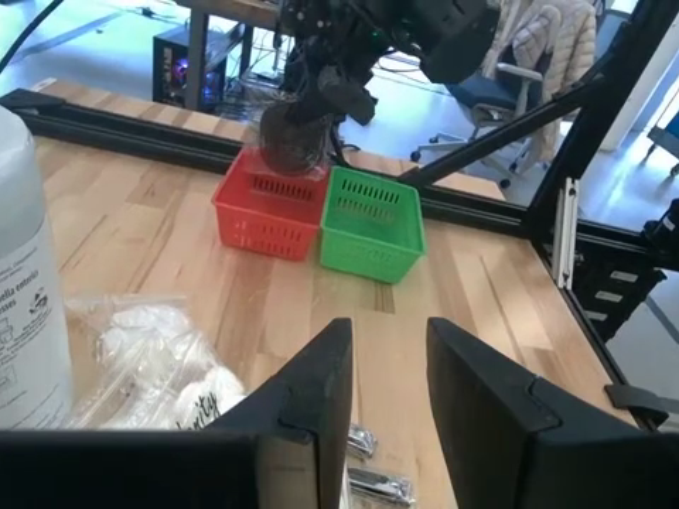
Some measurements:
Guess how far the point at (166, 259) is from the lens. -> approx. 458 mm
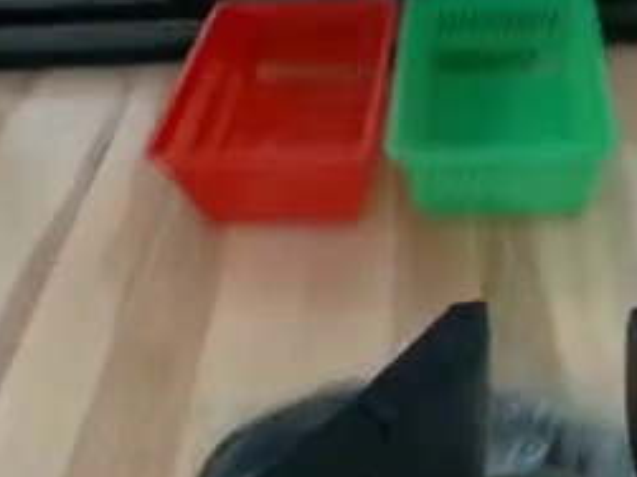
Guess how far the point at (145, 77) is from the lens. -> approx. 579 mm
